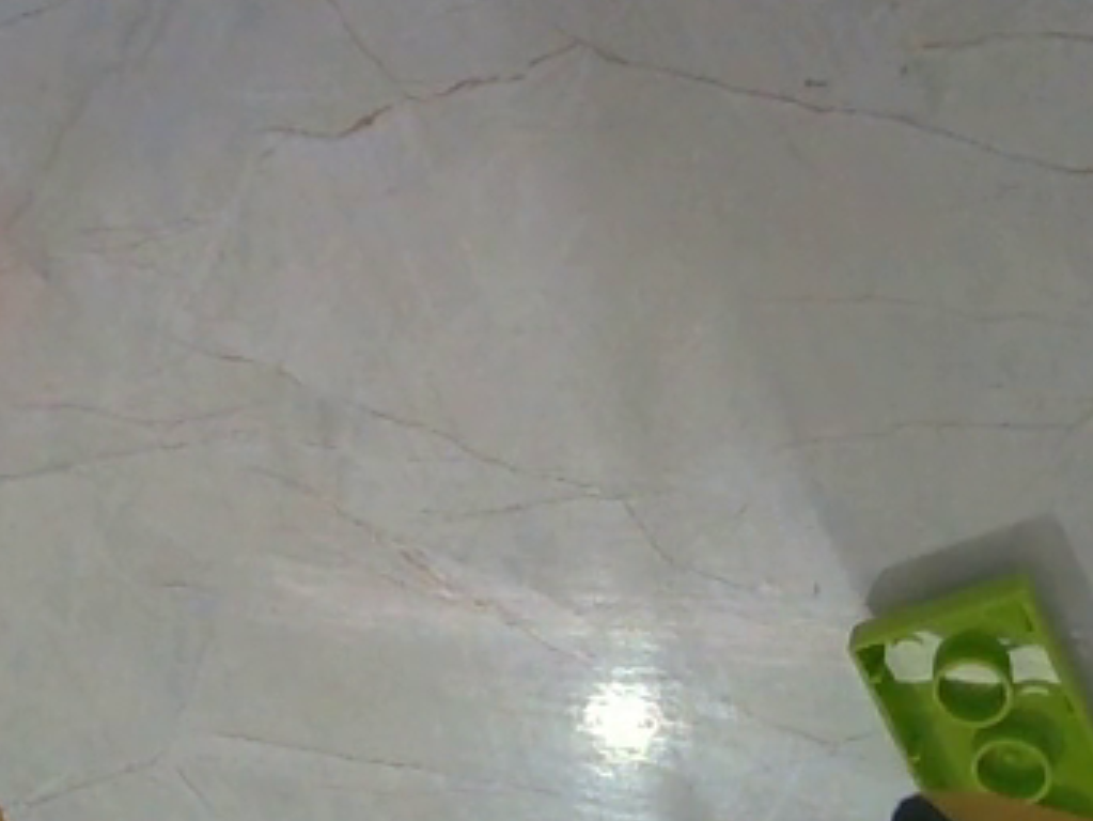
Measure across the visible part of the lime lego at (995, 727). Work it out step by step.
True size ≈ 3.3 cm
Endpoints: (910, 768), (1078, 688)
Apparent size = √((1078 − 910)² + (768 − 688)²) = 186 px
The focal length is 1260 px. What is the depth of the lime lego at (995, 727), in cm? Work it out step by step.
Distance from the camera = focal length × true size / apparent size = 1260 × 3.3 / 186 = 22.4 cm
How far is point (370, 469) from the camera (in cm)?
26.8
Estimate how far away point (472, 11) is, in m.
0.234
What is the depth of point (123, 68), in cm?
26.7
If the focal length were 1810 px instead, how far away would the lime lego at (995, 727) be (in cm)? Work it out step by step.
Distance from the camera = focal length × true size / apparent size = 1810 × 3.3 / 186 = 32.1 cm
